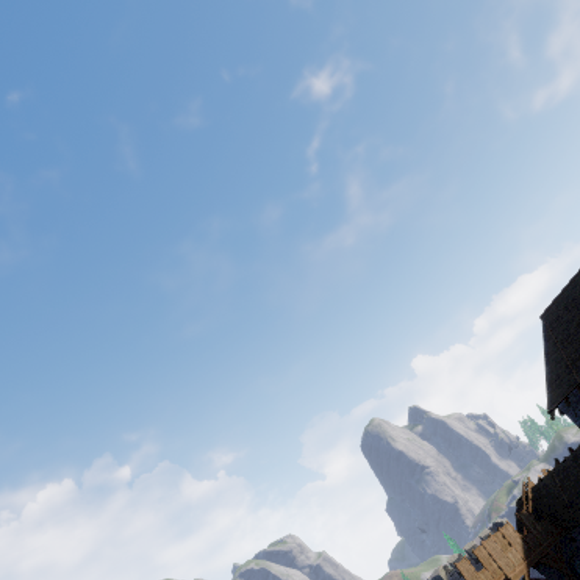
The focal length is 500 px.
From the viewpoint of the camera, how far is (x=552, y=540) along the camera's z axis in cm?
3139

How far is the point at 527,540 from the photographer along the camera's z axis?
3088 centimetres

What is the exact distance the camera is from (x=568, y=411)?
114 ft

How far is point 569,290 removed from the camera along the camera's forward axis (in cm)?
3586

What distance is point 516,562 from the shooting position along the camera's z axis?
2953 cm

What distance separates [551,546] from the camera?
102 ft

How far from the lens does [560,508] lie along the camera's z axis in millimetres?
33236

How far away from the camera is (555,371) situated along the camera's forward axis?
35.4 metres
